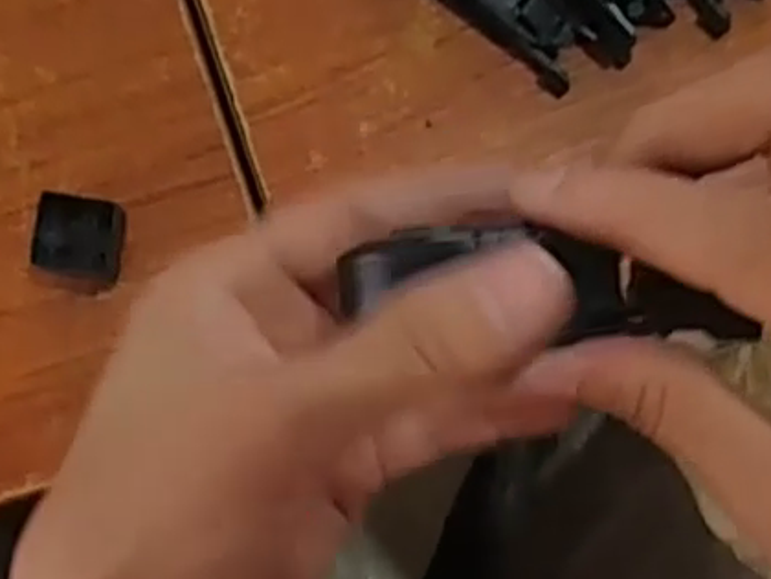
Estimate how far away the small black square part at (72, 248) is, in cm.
28.5
